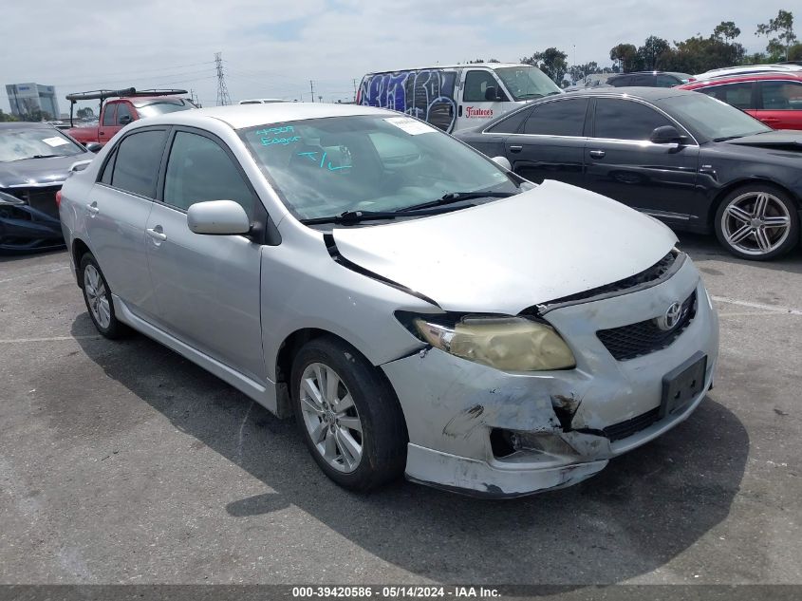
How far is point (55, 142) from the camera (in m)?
9.91
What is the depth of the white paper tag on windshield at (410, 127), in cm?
443.4
